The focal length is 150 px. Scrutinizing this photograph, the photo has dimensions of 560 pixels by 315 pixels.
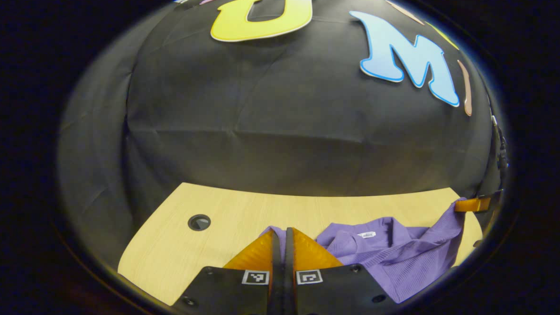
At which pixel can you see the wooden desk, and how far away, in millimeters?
(225,213), 350 millimeters

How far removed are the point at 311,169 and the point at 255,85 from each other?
0.304 meters

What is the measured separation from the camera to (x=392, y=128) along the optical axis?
1.013 feet

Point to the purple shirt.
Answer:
(391,256)

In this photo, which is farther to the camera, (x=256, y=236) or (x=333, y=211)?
(x=333, y=211)

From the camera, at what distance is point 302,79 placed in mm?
343

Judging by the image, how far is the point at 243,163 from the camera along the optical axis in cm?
44.9

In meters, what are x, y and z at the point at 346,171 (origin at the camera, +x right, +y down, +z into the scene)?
(0.188, 0.044, 0.398)

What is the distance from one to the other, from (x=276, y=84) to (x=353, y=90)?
197 millimetres

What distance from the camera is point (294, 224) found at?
12.96 inches

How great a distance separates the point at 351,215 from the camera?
348 millimetres

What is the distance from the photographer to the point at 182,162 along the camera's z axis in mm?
493

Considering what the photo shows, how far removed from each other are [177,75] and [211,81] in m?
0.158

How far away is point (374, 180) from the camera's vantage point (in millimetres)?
393

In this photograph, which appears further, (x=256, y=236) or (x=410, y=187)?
(x=410, y=187)

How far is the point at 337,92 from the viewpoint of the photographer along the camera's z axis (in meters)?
0.335

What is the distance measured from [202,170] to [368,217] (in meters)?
0.559

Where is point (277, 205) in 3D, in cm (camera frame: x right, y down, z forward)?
(-0.7, 14.8, 39.1)
